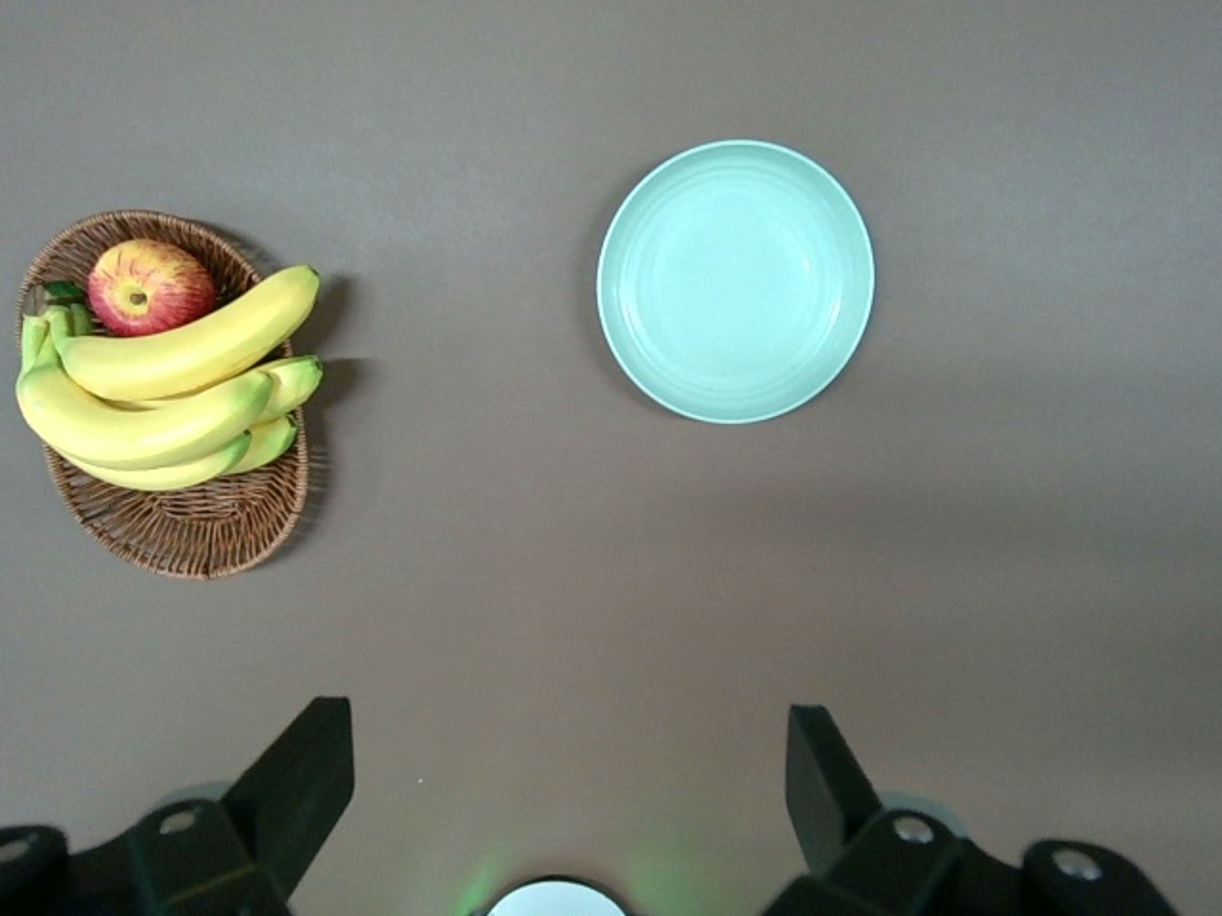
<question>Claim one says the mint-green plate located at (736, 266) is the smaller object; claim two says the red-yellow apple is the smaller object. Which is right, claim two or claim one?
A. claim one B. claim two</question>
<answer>B. claim two</answer>
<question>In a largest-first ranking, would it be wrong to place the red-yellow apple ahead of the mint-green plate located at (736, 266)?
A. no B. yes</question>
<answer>B. yes</answer>
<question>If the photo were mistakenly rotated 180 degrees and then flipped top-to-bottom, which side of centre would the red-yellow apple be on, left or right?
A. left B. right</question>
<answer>B. right</answer>
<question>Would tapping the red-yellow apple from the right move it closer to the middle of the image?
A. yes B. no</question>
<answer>B. no</answer>
